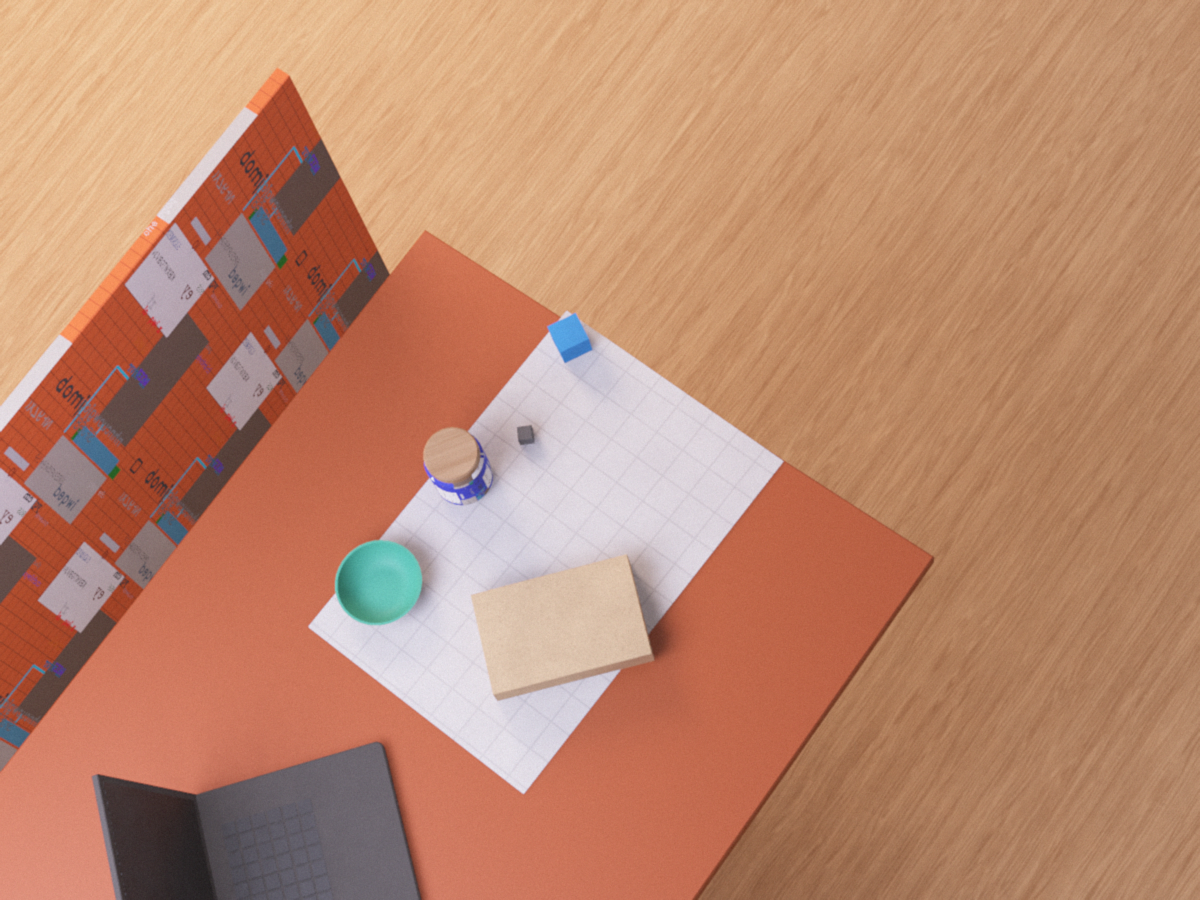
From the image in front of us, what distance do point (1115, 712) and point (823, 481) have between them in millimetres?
566

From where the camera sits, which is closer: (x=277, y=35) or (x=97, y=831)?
(x=97, y=831)

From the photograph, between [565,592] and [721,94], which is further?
[721,94]

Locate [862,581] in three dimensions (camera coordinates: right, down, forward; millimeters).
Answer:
(314, 157, 2762)

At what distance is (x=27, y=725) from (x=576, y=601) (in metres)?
0.903

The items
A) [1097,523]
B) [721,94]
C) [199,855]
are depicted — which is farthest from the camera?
[721,94]

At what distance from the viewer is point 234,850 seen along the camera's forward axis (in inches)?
107.48

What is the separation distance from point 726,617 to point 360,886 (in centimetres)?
53.6

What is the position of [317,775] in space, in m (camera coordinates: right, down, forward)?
(-0.337, 0.388, 2.748)

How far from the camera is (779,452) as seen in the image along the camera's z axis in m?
3.626

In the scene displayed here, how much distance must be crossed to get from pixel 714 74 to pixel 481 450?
1284 millimetres

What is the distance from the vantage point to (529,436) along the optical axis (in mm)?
2848

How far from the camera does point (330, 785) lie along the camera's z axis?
2.742 m

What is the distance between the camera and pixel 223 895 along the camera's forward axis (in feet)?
8.905

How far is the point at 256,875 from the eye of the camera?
271.7 cm

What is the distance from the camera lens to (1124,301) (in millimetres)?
3642

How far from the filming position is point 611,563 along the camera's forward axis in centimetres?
276.5

